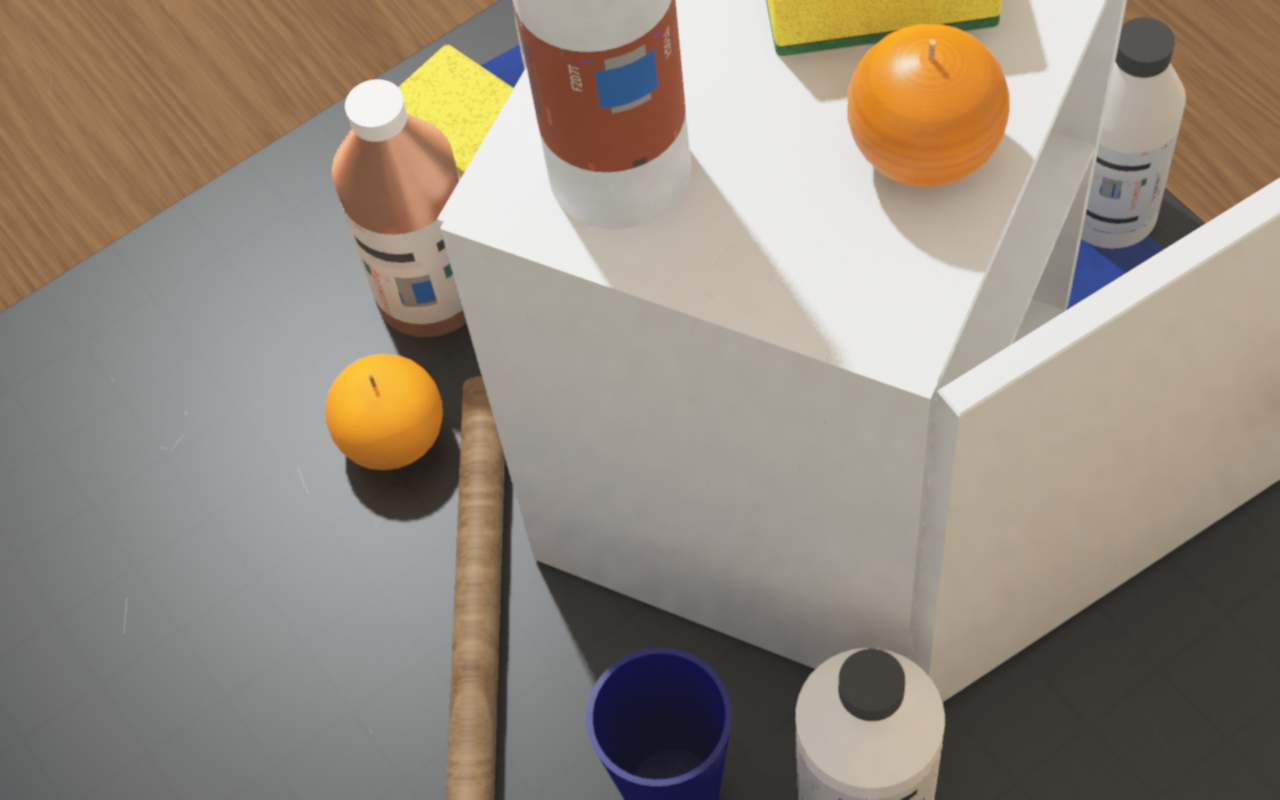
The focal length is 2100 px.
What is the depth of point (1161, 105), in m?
1.114
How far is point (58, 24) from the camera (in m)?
2.198
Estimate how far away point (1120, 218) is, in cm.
118.9
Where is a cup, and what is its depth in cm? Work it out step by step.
Pixel: (661, 725)
Edge pixels: (586, 723), (730, 723)
Size in the image = 730 - 586 = 144 px
True size ≈ 7.0 cm
Distance from the camera = focal length × true size / size in the image = 2100 × 7.0 / 144 = 102.1 cm
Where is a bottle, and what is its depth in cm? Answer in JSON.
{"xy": [1135, 137], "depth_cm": 112.3}
